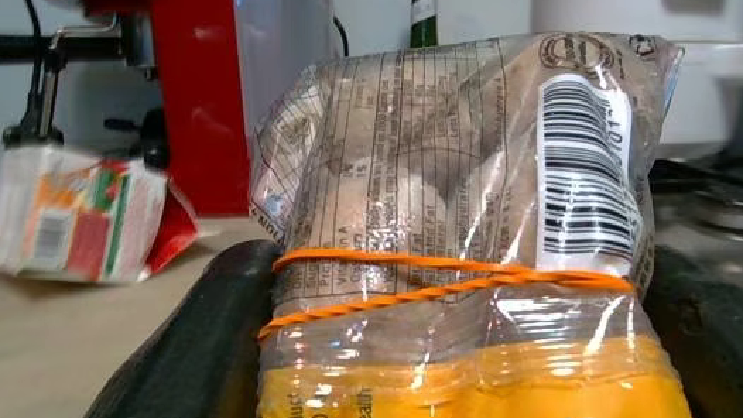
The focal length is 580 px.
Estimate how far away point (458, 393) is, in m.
0.065
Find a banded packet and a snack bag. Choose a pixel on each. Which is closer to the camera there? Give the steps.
Banded packet: at (78, 216), depth ≈ 32.8 cm
Snack bag: at (509, 414), depth ≈ 6.2 cm
Comparison: 6.2 < 32.8
Closer: snack bag
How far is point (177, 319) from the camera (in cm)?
6.9
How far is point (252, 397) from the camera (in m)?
0.067
